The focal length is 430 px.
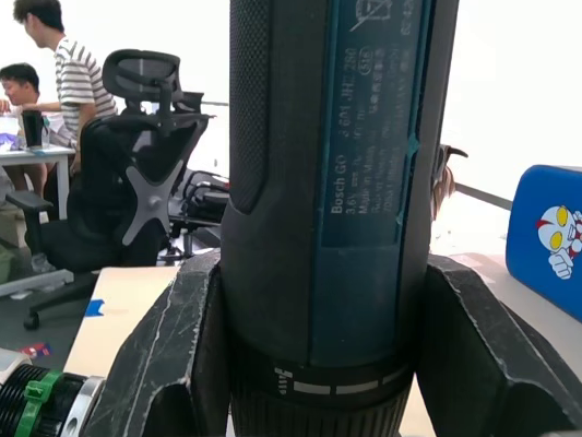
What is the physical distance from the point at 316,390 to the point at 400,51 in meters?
0.054

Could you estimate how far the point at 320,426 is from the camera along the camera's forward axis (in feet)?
0.243

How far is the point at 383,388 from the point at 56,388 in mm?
227

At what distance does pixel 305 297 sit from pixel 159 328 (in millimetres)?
22

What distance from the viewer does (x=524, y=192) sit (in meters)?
0.682

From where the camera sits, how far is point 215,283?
0.249 ft

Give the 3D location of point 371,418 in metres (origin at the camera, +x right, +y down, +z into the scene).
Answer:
(0.014, 0.035, 0.076)

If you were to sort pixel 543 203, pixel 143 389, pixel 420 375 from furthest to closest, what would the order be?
pixel 543 203
pixel 420 375
pixel 143 389

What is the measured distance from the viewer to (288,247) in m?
0.063

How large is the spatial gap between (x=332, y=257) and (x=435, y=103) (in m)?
0.027

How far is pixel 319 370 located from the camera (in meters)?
0.069

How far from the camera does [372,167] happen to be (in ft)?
0.197

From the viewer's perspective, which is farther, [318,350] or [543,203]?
[543,203]

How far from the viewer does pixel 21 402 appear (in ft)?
0.739

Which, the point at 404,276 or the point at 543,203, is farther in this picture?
the point at 543,203

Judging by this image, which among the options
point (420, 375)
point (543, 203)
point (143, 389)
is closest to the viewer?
point (143, 389)

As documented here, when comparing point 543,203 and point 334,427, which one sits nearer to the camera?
point 334,427

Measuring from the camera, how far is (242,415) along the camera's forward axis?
0.274 ft

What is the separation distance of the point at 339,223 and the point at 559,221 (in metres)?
0.663

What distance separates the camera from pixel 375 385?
73 mm

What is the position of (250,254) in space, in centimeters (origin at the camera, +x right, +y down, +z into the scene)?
(-0.6, 0.5, 6.7)

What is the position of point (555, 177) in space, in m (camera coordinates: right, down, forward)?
(0.387, -0.060, 0.622)

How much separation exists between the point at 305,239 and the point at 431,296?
28 millimetres
